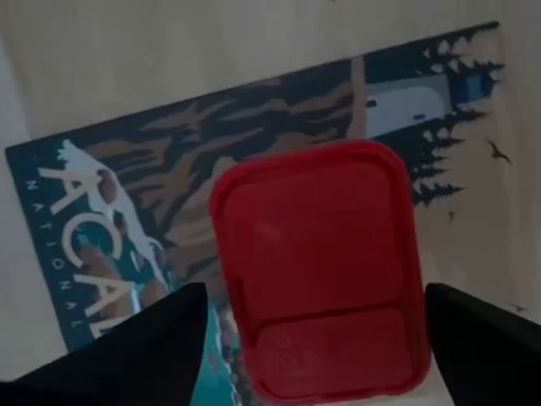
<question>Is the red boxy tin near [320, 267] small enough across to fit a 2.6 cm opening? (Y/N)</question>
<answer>N</answer>
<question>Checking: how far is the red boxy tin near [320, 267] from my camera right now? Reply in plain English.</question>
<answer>The red boxy tin near [320, 267] sits 9.9 cm from the camera.</answer>
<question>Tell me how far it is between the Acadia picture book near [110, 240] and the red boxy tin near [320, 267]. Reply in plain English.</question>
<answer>The vector from the Acadia picture book near [110, 240] to the red boxy tin near [320, 267] has a length of 12.7 cm.</answer>
